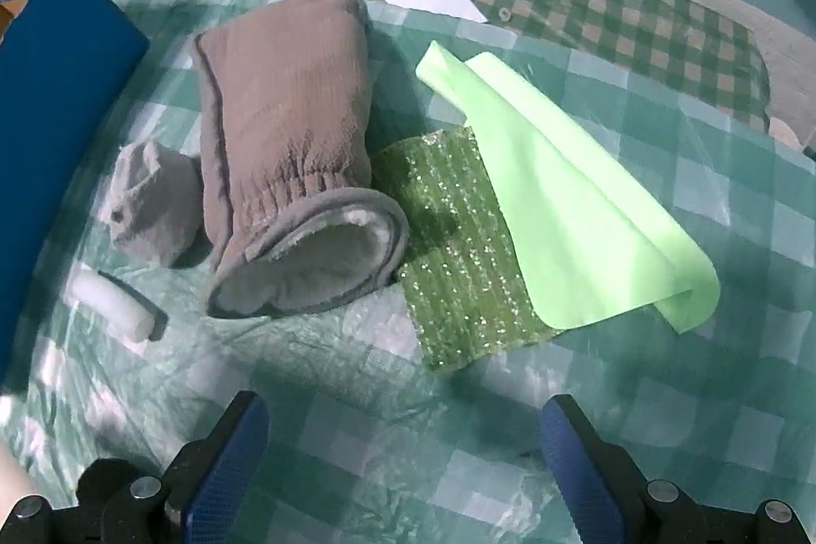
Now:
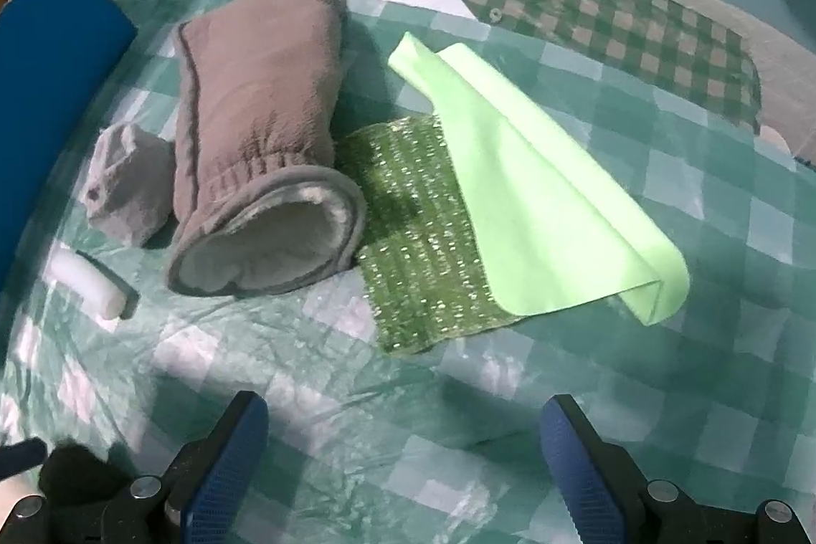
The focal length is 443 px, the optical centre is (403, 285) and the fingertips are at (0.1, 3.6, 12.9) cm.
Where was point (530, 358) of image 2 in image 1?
[570, 369]
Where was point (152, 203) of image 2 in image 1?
[179, 224]
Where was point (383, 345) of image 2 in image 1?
[427, 363]
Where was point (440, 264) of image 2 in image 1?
[482, 280]
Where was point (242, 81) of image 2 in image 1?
[272, 99]
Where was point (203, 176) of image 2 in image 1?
[237, 198]
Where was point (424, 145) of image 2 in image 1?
[460, 159]
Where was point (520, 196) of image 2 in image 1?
[557, 209]
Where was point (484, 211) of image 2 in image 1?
[522, 226]
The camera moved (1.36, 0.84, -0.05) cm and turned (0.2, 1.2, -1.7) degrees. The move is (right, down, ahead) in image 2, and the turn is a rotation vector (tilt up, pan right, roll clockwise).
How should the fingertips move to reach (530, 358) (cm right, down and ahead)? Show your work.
Match in image 1: (570, 369)
Lens distortion: too large to triangulate
Depth ≈ 18.6 cm
Right of the camera ≈ 5.6 cm
Down from the camera ≈ 3.1 cm
From the fingertips = (right, down, depth) - fingertips = (5.6, 3.1, 18.6) - (0.1, 3.6, 12.9) = (5.5, -0.5, 5.7) cm
Is that point where the fingertips would close? no
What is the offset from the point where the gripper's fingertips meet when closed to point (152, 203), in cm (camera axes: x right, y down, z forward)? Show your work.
Match in image 1: (179, 224)
Lens distortion: too large to triangulate
Depth ≈ 19.9 cm
Right of the camera ≈ -12.9 cm
Down from the camera ≈ -4.2 cm
From the fingertips = (right, down, depth) - fingertips = (-12.9, -4.2, 19.9) - (0.1, 3.6, 12.9) = (-13.0, -7.8, 7.0) cm
Is that point where the fingertips would close? no
